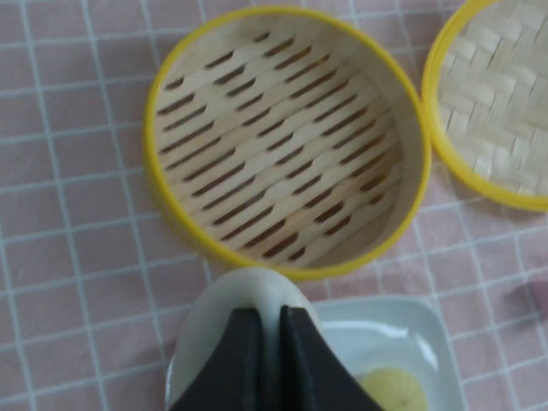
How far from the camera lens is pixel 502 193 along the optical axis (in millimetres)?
477

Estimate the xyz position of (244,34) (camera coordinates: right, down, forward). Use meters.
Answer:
(-0.024, -0.136, 0.411)

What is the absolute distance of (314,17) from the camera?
1.340 feet

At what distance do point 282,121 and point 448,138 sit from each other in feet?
0.537

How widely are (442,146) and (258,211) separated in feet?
0.615

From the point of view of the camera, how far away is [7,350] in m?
0.357

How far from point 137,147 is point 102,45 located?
0.294 feet

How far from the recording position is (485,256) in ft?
1.556

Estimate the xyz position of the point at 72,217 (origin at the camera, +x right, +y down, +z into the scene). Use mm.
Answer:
(-153, 9, 385)

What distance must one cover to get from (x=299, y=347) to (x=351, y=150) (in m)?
0.345

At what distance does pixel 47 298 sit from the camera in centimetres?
37.0

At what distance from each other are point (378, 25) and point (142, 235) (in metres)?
0.292

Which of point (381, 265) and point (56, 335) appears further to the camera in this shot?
point (381, 265)

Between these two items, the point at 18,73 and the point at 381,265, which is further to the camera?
the point at 381,265

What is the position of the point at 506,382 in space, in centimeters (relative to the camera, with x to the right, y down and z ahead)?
(20.0, 15.3, 45.7)

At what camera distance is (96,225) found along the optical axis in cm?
38.9

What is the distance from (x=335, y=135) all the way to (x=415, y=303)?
0.150m

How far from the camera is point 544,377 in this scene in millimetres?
468

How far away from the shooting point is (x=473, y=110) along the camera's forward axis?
0.492 metres

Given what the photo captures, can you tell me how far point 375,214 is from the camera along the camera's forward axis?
423 millimetres

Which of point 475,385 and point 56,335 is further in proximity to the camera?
point 475,385
